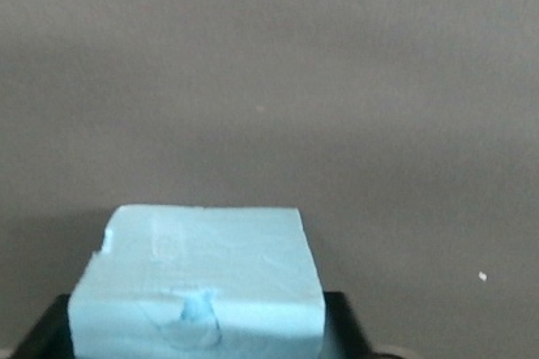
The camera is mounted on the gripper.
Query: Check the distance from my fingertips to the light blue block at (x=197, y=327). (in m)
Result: 0.044 meters
